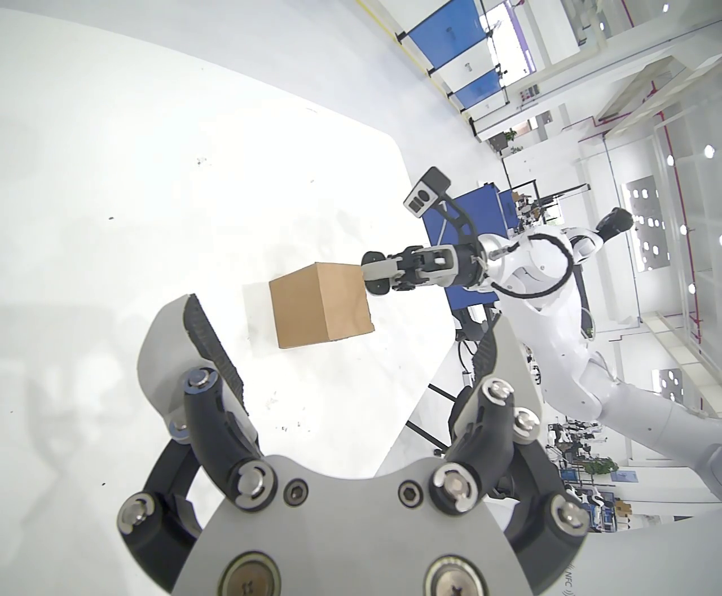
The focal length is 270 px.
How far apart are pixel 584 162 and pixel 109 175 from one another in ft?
23.750

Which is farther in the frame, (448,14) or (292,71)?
(448,14)

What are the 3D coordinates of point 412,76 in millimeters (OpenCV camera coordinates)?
(857, -3253, 3682)

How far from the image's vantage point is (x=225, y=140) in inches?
12.08

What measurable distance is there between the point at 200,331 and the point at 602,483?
27.486 ft

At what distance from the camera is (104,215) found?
20.3cm

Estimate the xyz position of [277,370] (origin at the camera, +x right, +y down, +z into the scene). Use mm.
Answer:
(-84, 74, 305)

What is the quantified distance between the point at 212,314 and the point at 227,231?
93 millimetres

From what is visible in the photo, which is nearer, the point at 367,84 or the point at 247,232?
the point at 247,232

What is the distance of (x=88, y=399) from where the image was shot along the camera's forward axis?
0.176 metres

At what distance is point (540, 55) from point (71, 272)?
7042 mm

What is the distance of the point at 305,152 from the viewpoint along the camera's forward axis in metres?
0.419

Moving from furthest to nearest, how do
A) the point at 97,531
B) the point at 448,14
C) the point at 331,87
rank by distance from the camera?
the point at 448,14 > the point at 331,87 > the point at 97,531

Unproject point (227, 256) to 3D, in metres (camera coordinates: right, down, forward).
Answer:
(-0.132, -0.052, 0.284)

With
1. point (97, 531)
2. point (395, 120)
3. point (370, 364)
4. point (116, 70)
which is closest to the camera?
point (97, 531)

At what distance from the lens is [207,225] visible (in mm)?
272

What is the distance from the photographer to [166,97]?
260mm

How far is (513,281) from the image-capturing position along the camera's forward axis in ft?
1.168

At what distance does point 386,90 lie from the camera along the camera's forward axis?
291.5cm

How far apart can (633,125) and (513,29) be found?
2989 millimetres

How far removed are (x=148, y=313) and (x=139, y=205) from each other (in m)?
0.096

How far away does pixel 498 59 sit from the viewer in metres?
4.173

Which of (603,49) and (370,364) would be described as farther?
(603,49)
